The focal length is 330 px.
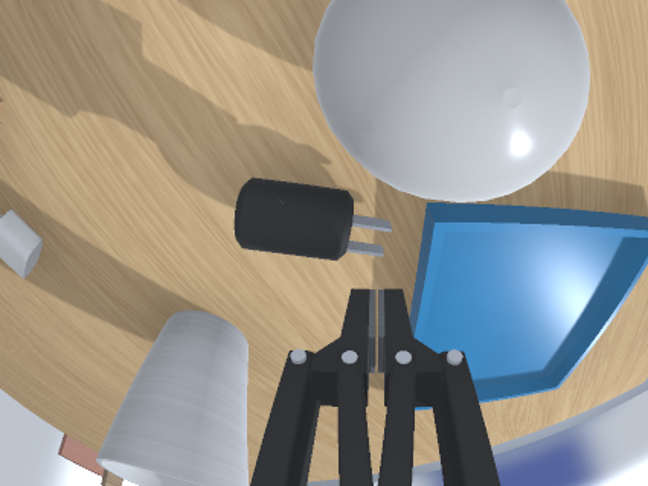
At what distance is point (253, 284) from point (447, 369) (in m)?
0.122

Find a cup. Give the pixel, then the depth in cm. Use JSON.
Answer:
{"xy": [186, 415], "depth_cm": 13.2}

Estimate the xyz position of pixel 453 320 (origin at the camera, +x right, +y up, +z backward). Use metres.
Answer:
(0.080, -0.048, -0.186)

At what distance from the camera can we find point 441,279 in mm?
167

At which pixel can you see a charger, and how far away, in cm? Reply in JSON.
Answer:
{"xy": [301, 220], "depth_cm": 12.1}

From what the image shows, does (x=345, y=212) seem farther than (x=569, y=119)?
Yes

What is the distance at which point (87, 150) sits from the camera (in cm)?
13.1

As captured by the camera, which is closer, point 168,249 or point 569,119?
point 569,119

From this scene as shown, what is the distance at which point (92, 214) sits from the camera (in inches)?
6.01

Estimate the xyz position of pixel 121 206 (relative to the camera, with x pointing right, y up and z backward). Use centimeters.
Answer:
(-10.7, 2.1, -15.0)

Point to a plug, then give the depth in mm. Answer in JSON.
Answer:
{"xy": [14, 241], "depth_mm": 142}

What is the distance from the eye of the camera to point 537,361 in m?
0.217

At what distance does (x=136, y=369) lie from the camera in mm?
246

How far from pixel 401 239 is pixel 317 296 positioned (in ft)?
0.189

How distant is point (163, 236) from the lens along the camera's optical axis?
161mm

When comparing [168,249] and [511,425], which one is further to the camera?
[511,425]

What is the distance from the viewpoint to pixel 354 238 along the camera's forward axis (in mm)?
157

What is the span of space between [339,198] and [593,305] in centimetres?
20.4

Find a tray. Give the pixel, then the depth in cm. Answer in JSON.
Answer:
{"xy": [523, 288], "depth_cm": 16.8}

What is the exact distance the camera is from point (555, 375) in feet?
0.739

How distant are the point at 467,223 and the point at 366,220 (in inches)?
1.71

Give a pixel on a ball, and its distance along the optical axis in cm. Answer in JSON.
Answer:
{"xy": [452, 70], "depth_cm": 4.7}
